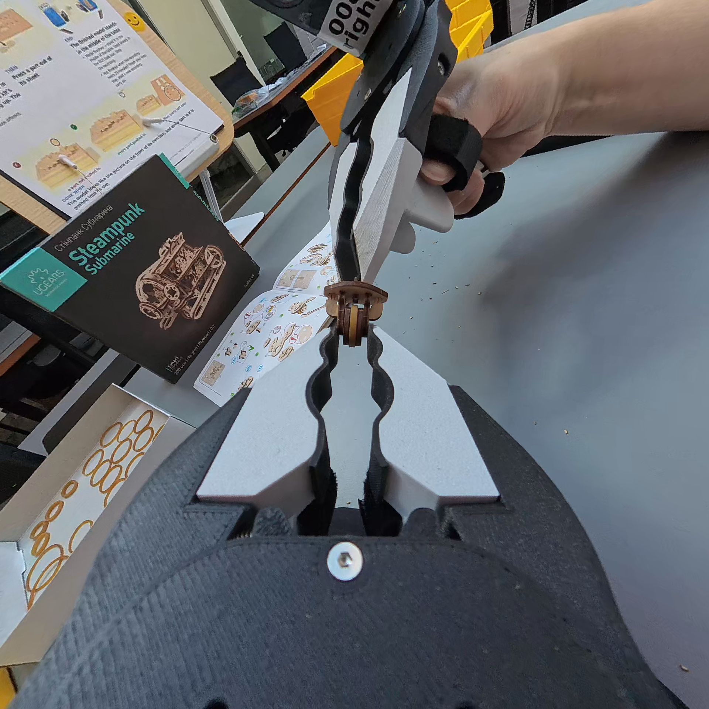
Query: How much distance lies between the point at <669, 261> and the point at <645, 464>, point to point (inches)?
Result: Around 5 in.
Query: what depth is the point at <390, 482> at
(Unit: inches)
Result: Around 3 in.
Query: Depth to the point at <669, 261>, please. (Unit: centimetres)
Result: Around 18 cm.
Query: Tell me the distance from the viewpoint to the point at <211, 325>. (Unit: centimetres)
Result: Around 39 cm.
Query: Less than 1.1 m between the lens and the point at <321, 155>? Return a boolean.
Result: True
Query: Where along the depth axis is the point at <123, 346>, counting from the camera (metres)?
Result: Around 0.31 m.
